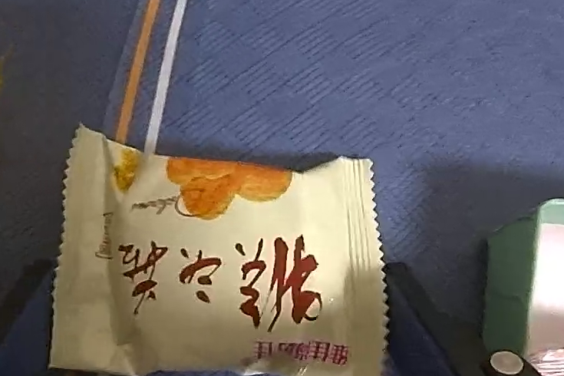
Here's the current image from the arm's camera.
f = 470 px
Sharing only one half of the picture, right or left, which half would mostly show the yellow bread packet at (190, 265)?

Left

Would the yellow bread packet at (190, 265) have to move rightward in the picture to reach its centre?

Yes

